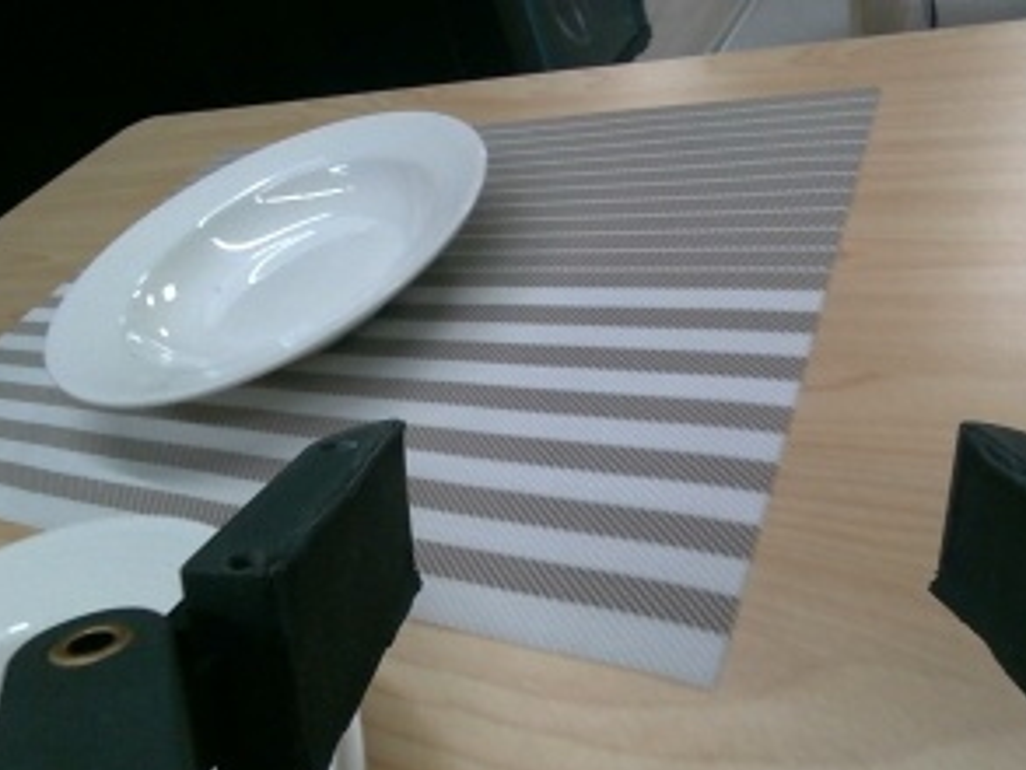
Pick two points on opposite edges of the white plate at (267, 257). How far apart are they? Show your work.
Actual span ≈ 20.3 cm
Edge pixels: (51, 366), (484, 150)
Span in pixels = √((484 - 51)² + (366 - 150)²) = 484 px
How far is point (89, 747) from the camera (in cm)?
5.2
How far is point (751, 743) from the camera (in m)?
0.18
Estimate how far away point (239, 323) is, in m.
0.36
